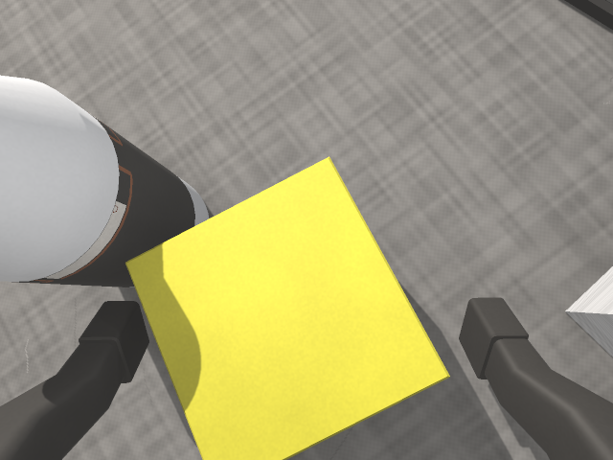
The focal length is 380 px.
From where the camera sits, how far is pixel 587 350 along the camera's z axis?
130 mm

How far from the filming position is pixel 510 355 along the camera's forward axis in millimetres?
92

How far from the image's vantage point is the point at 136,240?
104mm

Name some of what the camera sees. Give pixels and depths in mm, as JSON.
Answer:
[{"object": "bottle", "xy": [79, 194], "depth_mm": 80}, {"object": "cube", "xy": [283, 321], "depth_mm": 87}]

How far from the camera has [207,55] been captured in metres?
0.166

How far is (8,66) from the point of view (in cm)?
17.6

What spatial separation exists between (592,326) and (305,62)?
142mm

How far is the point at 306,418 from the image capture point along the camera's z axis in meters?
0.083

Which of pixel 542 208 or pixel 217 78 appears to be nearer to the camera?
pixel 542 208

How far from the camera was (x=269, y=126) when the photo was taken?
6.17 inches

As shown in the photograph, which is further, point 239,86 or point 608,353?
point 239,86

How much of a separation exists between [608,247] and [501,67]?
78 mm

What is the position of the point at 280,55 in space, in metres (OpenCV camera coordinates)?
(-0.011, -0.074, 0.162)

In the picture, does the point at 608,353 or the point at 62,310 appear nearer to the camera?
the point at 608,353

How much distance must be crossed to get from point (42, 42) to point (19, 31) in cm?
1.4

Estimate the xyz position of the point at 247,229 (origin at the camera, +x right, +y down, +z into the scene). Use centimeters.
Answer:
(-1.4, 0.0, 9.2)

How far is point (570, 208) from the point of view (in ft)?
0.455

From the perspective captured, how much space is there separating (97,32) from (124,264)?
127 mm
